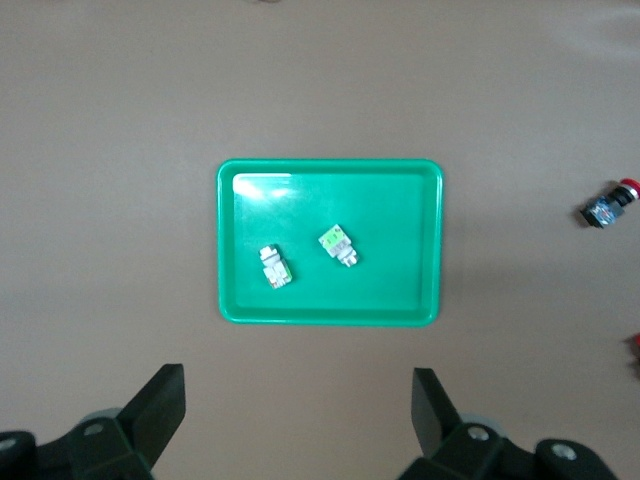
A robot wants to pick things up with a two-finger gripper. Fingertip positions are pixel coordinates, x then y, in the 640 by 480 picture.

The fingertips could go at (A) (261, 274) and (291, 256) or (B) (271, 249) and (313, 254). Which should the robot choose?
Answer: A

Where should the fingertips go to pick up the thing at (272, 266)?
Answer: [[261, 272], [290, 256]]

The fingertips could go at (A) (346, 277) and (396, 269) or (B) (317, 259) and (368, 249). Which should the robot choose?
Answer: B

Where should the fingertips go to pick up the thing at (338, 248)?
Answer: [[326, 258], [355, 235]]

